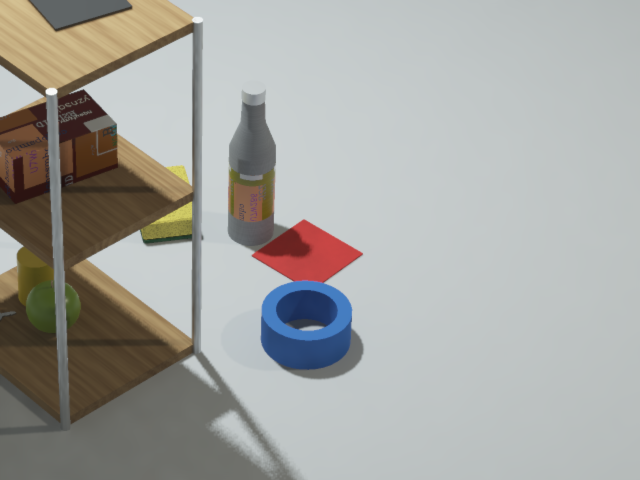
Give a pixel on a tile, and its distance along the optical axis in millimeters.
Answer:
(307, 253), 3189 millimeters

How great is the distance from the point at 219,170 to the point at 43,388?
0.49 m

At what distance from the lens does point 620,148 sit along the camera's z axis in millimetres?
3391

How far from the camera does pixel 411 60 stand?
11.597ft

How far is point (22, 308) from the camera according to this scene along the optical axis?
10.073 ft

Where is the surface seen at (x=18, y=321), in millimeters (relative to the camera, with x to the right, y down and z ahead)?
(-372, 100, 3051)

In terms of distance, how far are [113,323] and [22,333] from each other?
0.368ft

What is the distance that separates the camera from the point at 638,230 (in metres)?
3.25

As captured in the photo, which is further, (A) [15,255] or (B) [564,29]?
(B) [564,29]

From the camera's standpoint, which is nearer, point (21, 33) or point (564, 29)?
point (21, 33)

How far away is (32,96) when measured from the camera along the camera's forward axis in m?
3.44

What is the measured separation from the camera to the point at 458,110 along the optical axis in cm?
344.6

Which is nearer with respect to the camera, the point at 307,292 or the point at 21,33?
the point at 21,33

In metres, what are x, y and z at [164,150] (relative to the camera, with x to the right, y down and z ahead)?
(-0.211, -0.121, 3.352)

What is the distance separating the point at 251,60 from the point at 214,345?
609 mm

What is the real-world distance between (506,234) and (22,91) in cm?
71.8

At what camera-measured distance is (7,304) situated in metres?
3.08

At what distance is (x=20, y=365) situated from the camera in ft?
9.81
